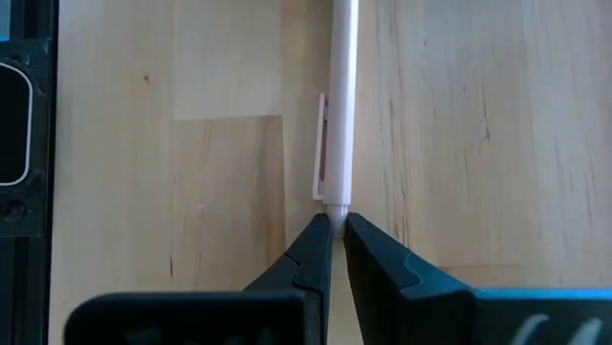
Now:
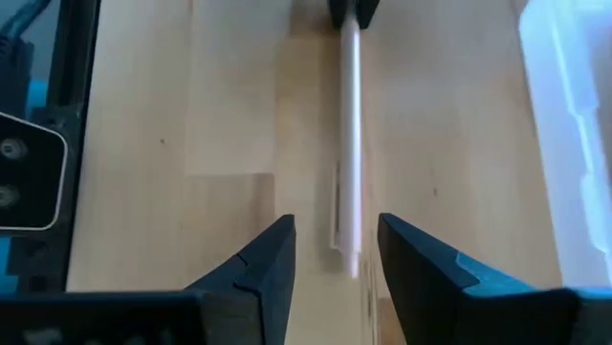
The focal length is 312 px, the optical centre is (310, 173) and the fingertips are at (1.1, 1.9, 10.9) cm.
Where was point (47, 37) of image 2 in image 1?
out of view
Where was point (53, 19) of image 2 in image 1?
out of view
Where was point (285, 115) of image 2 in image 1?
[293, 42]
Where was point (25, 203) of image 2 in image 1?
out of view
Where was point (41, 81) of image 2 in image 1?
out of view
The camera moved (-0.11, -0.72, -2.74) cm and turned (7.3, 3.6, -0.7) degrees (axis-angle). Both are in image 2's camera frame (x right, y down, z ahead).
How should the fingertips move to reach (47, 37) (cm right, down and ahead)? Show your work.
Match in image 1: out of view, so can't triangulate
Estimated depth: about 15.3 cm
Right of the camera: about -13.1 cm
Down from the camera: about -6.7 cm
Offset = (right, down, depth) - fingertips = (-13.1, -6.7, 15.3) - (1.1, 1.9, 10.9) = (-14.2, -8.6, 4.4) cm
Is that point where the fingertips would close? no
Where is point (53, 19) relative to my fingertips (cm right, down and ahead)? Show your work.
Match in image 1: out of view, so can't triangulate
Estimated depth: about 15.8 cm
Right of the camera: about -13.2 cm
Down from the camera: about -7.9 cm
Offset = (right, down, depth) - fingertips = (-13.2, -7.9, 15.8) - (1.1, 1.9, 10.9) = (-14.3, -9.8, 4.9) cm
Is that point where the fingertips would close? no
